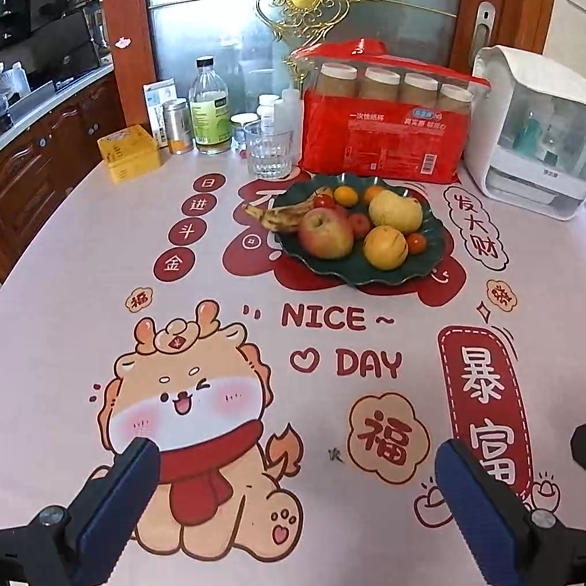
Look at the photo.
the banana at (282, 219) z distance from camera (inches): 16.3
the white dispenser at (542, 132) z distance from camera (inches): 16.5
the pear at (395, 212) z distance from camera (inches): 16.5
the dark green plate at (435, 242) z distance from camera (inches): 17.3
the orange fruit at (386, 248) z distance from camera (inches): 15.2
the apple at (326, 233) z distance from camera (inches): 15.2
